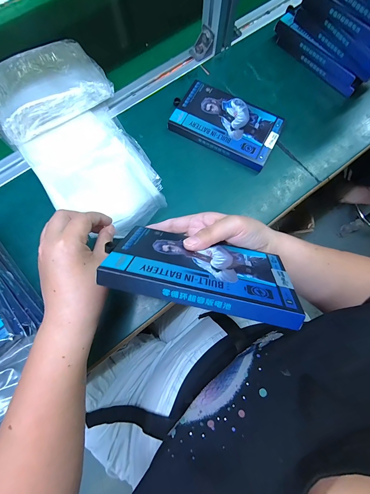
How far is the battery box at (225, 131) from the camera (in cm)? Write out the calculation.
Edge pixels: (179, 102), (274, 146)
Physical size ≈ 16.8 cm
Size in the image = √((274 − 179)² + (146 − 102)²) = 105 px
Focal length ≈ 230 px
Distance from the camera = focal length × physical size ÷ size in the image = 230 × 16.8 ÷ 105 = 36.8 cm
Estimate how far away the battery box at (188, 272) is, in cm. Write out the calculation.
Edge pixels: (98, 266), (304, 313)
Physical size ≈ 19.7 cm
Size in the image = √((304 − 98)² + (313 − 266)²) = 211 px
Distance from the camera = focal length × physical size ÷ size in the image = 230 × 19.7 ÷ 211 = 21.5 cm
